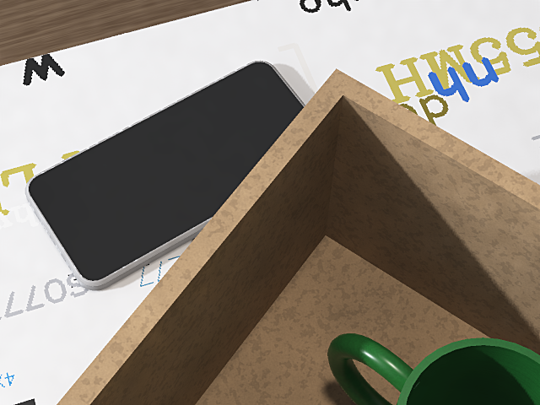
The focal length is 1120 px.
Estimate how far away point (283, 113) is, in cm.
55.8
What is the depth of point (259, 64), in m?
0.572
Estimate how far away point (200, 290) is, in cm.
40.6
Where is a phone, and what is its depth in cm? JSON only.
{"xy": [160, 175], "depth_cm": 54.0}
